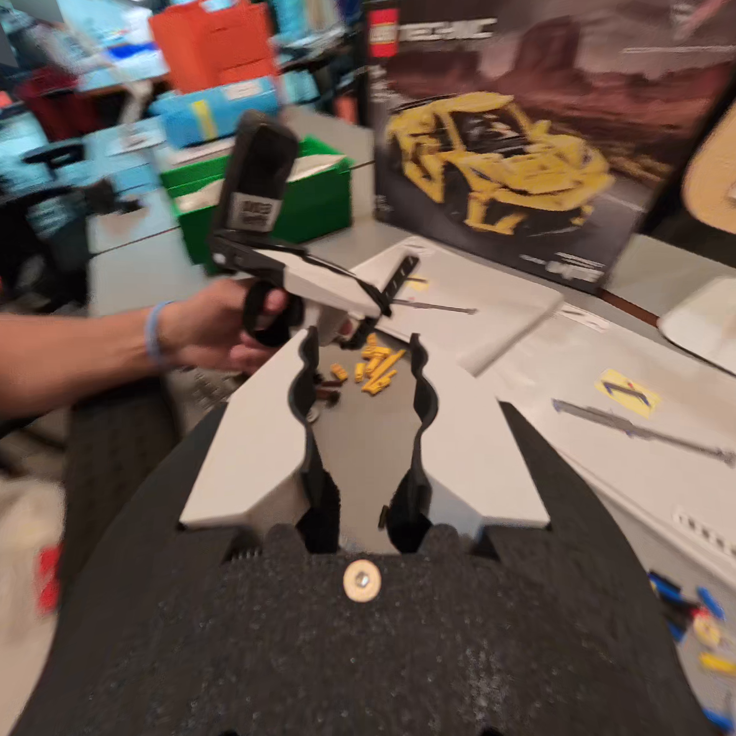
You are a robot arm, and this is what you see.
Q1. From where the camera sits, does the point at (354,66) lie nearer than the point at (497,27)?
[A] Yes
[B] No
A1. [B]

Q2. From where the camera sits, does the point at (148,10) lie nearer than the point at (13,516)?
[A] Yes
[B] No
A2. [B]

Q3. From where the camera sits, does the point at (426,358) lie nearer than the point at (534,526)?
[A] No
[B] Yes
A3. [A]

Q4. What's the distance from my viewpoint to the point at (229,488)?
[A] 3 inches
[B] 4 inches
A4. [A]

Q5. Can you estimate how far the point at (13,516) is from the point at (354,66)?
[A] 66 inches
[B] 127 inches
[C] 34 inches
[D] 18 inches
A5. [B]

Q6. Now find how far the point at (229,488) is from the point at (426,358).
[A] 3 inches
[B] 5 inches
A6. [A]

